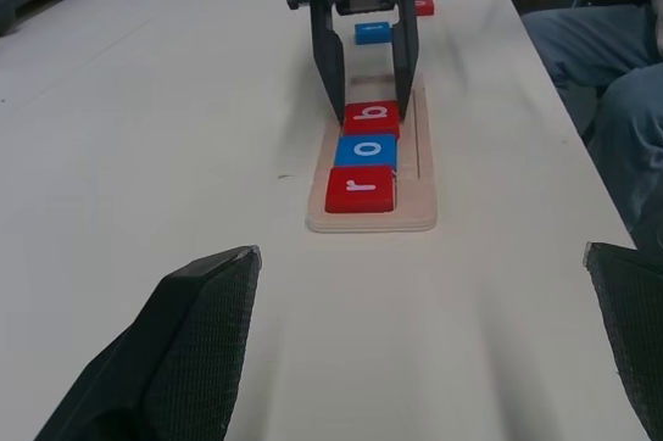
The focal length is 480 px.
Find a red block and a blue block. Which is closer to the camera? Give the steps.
Red block: at (355, 189), depth ≈ 23.1 cm
Blue block: at (357, 150), depth ≈ 25.9 cm
Compare the depths: 23.1 < 25.9
Closer: red block
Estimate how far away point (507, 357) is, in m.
0.166
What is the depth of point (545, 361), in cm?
16.3
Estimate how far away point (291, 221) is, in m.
0.231
